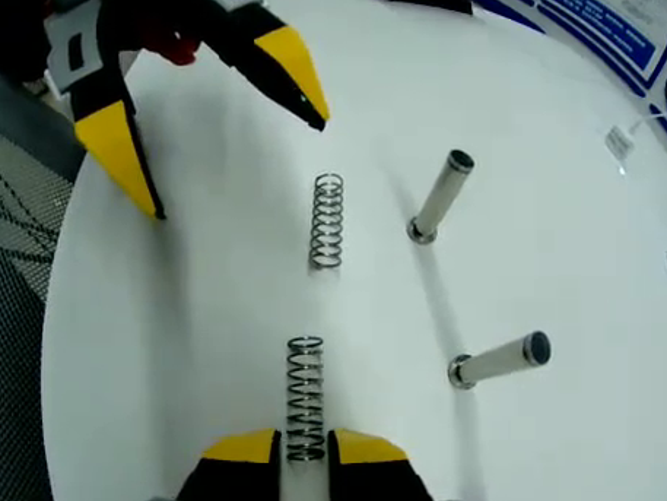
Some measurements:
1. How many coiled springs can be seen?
There are two coiled springs.
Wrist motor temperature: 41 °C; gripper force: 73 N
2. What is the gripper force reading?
The gripper force reading is 73 N.
3. Which is closer to the camera if you compare point (432,158) and the table at (199,291)? Reply in plain English.
The table at (199,291) is the nearer one.
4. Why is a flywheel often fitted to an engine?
A flywheel stores rotational energy and helps keep the engine's speed steady.
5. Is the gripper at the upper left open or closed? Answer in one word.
Open
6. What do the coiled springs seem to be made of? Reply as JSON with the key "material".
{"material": "metal"}
